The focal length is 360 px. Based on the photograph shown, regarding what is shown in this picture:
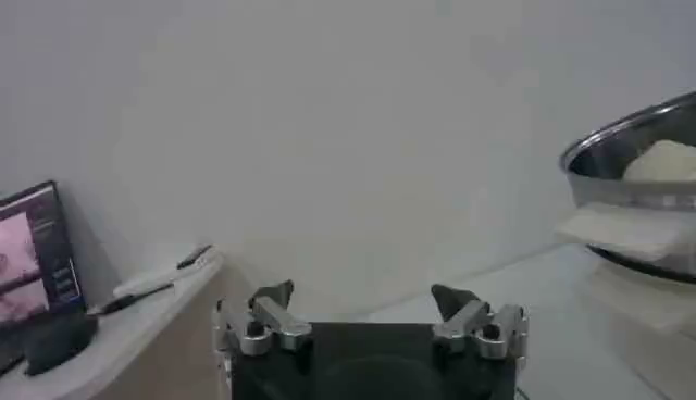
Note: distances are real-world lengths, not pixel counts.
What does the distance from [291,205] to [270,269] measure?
0.431 feet

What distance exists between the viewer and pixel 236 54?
0.60 m

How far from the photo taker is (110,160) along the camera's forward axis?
2.125 feet

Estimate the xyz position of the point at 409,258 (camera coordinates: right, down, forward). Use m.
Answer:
(0.116, 0.105, 0.654)

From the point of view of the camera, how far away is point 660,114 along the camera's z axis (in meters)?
0.39

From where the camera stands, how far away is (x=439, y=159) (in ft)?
2.01

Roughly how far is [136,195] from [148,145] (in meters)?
0.10

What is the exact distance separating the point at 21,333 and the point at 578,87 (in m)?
1.03

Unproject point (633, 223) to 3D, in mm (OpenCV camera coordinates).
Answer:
(194, 15, 240)

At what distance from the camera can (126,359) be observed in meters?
0.38

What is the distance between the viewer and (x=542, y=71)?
0.57 metres

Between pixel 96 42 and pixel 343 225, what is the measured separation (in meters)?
0.53

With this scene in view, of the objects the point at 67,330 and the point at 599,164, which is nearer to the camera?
the point at 599,164

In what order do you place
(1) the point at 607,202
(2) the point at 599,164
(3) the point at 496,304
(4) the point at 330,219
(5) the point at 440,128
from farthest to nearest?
(4) the point at 330,219 > (5) the point at 440,128 > (3) the point at 496,304 > (2) the point at 599,164 > (1) the point at 607,202

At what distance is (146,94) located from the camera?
24.41 inches

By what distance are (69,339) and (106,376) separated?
132 mm

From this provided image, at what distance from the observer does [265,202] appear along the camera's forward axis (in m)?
0.65

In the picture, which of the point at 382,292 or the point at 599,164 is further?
the point at 382,292

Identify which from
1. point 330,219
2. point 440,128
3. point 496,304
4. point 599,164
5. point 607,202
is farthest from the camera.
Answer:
point 330,219

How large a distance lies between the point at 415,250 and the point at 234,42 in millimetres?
474

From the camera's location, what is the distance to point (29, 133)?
0.65 m

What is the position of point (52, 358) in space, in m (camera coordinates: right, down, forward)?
(-0.348, 0.187, 0.423)
